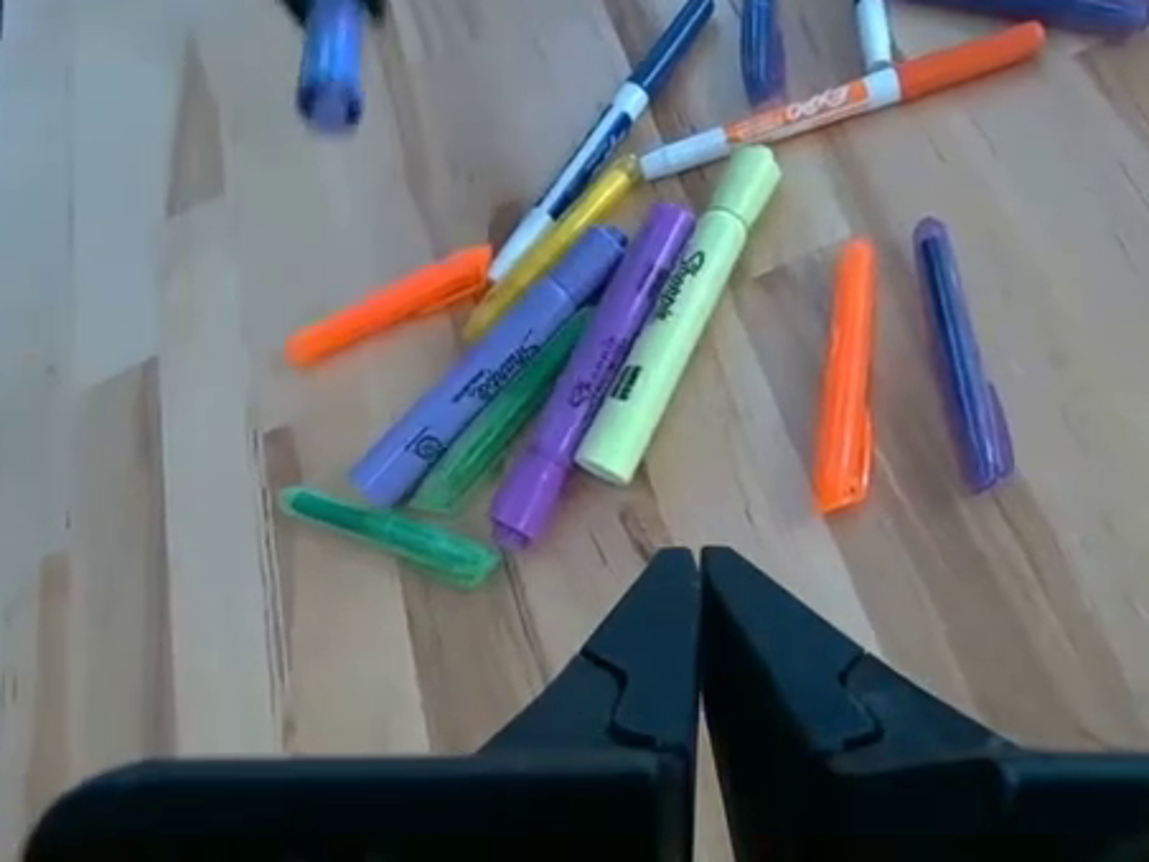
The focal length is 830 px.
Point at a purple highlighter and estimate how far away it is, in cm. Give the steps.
Position in the image: (527, 497)
Edge pixels: (504, 544), (674, 203)
Apparent span = √((674 - 504)² + (544 - 203)²) = 381 px
Physical span ≈ 12.3 cm
Distance from the camera = focal length × physical span / apparent span = 830 × 12.3 / 381 = 26.8 cm
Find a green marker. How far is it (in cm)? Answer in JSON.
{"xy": [433, 547], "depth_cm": 25.7}
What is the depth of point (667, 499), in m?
0.250
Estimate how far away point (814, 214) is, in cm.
27.2
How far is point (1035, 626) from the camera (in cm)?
21.0
